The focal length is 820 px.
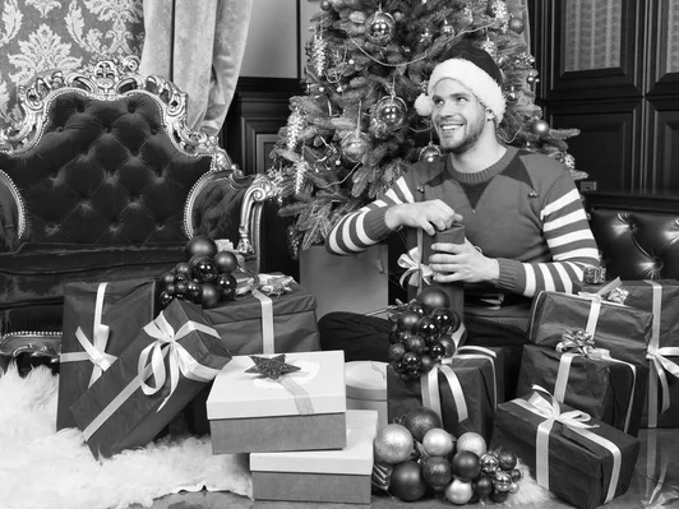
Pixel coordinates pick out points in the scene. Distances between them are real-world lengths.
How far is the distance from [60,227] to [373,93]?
1395 millimetres

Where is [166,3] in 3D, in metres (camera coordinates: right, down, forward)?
(-0.78, -1.13, 3.69)

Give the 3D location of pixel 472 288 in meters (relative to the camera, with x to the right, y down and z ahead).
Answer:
(0.43, 0.11, 2.62)

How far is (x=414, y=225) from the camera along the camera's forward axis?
8.09ft

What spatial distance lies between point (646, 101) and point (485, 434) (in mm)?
2971

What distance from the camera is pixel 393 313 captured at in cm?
250

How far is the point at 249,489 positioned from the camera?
2009 millimetres

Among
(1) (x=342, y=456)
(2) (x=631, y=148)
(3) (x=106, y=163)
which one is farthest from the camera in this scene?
(2) (x=631, y=148)

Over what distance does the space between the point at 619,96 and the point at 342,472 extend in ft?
11.1

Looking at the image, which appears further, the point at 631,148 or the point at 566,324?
the point at 631,148

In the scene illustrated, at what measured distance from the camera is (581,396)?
211 cm

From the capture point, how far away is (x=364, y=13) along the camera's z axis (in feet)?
11.0

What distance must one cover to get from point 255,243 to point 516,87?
1.30m

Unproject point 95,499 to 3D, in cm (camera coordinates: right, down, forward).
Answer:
(-58, 58, 194)

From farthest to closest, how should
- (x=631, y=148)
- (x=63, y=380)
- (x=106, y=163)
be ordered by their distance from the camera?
(x=631, y=148) > (x=106, y=163) > (x=63, y=380)

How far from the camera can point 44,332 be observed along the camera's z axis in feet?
8.83

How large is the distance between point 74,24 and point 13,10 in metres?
0.26

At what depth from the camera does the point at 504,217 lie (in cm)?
260

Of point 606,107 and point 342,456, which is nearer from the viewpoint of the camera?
point 342,456

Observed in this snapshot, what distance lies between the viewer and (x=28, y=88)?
3334 millimetres

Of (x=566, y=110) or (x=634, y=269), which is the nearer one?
(x=634, y=269)

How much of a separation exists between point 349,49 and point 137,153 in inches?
39.9

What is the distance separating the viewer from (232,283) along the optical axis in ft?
7.77
